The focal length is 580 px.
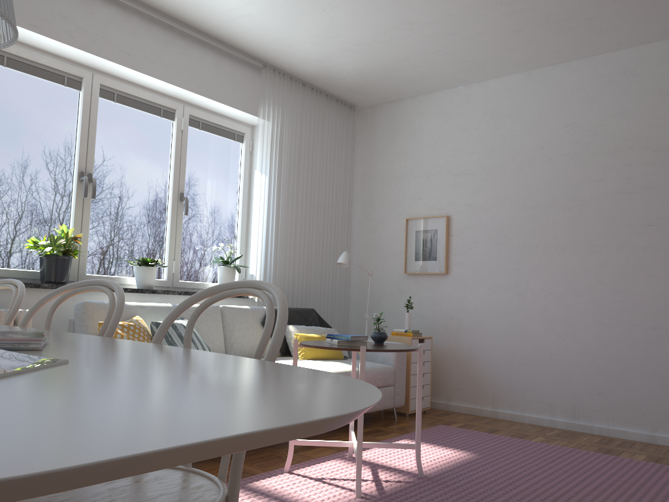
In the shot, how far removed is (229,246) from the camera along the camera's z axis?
4.77 m

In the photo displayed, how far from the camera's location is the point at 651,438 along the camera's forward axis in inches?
160

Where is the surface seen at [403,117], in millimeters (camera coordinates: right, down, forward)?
(671, -1399, 5638)

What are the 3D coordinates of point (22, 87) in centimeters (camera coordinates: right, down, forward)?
(-199, -111, 369)

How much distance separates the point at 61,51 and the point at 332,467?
122 inches

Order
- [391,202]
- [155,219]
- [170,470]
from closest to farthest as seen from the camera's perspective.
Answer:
1. [170,470]
2. [155,219]
3. [391,202]

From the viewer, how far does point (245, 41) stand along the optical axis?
4541mm

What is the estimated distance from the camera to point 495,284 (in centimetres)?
490

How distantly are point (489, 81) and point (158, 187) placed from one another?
9.76 feet

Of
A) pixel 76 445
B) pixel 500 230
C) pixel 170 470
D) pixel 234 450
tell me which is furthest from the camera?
pixel 500 230

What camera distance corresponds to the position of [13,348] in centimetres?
97

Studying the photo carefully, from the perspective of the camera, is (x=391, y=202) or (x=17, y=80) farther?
(x=391, y=202)

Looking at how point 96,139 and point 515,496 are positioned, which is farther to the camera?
point 96,139

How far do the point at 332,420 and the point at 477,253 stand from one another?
4690 mm

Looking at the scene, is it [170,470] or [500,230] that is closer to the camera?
[170,470]

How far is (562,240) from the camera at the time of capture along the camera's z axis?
4582 millimetres

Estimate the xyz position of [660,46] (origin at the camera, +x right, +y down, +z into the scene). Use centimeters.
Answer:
(239, -158, 426)

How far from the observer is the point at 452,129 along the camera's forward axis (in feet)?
17.3

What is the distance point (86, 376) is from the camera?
695 millimetres

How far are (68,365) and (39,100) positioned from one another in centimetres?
356

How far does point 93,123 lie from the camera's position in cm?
402

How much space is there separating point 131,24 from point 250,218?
180 cm

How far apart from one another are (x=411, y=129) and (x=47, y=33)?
10.5 feet
